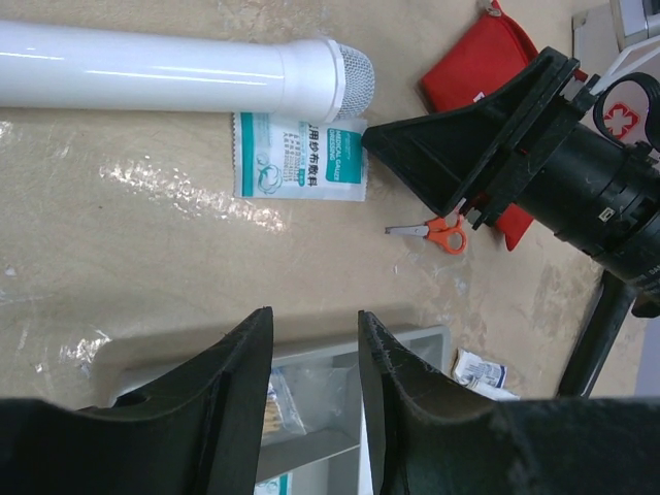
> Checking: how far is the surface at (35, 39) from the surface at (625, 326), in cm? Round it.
It comes to 77 cm.
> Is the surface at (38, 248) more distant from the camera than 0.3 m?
nope
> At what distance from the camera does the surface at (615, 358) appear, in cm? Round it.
Approximately 61 cm.
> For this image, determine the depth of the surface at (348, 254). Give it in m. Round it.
Close to 0.29 m.
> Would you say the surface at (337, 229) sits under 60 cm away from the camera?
yep
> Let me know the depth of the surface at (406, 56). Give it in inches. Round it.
About 12 in.
